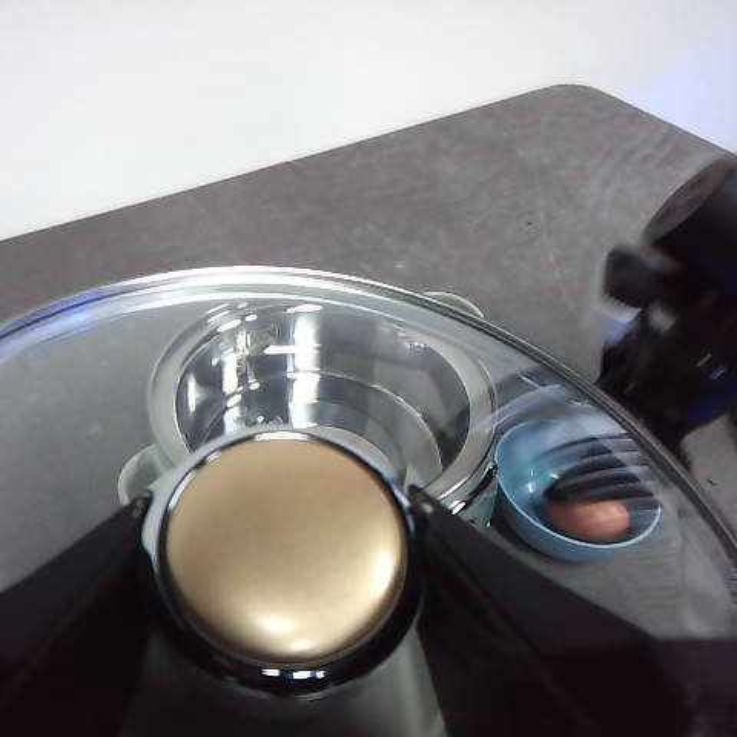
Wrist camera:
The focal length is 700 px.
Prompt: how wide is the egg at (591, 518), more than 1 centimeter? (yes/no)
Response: yes

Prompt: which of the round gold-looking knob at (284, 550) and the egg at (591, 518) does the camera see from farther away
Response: egg

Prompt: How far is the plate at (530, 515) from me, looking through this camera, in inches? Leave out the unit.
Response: 19.9

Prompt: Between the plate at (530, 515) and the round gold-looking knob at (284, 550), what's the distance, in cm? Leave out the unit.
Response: 45.2

